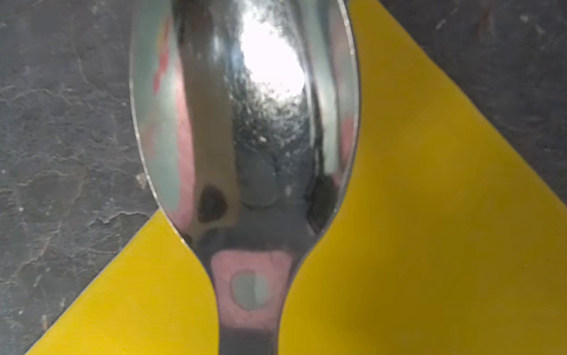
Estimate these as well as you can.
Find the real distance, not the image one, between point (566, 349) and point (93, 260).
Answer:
14.5 cm or so.
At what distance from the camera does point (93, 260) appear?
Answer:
I'd say 16.2 cm.
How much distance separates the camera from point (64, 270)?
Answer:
It's 16.5 cm away.
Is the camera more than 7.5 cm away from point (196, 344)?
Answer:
yep
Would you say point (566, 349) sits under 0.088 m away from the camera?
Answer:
nope
